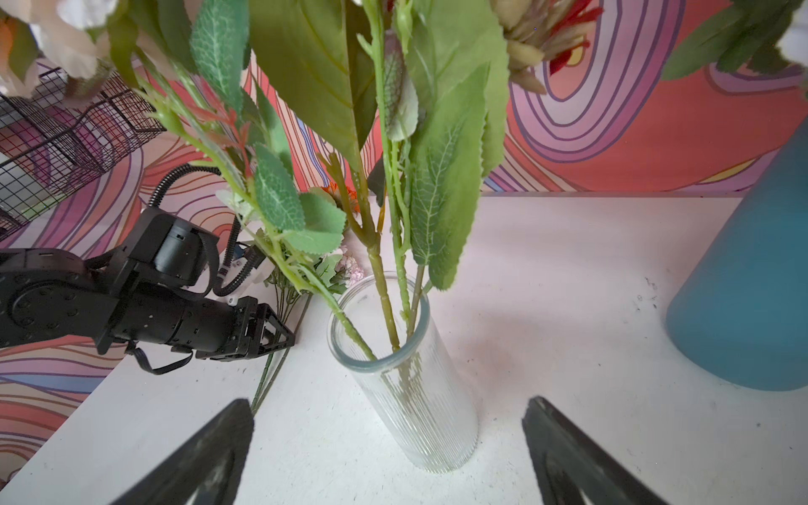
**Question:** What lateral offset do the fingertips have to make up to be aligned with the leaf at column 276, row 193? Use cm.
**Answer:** I'd say 4.5 cm left.

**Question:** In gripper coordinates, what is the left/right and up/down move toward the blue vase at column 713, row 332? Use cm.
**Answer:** The gripper should go 28.1 cm right and 7.9 cm down.

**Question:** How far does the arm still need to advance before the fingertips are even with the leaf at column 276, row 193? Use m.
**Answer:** 0.056 m or so.

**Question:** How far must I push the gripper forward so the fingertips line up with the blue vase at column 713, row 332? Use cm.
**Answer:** 12.2 cm more.

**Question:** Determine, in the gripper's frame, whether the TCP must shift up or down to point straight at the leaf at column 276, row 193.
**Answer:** In the gripper's own frame, pointing straight at the leaf at column 276, row 193 requires the gripper to move up.

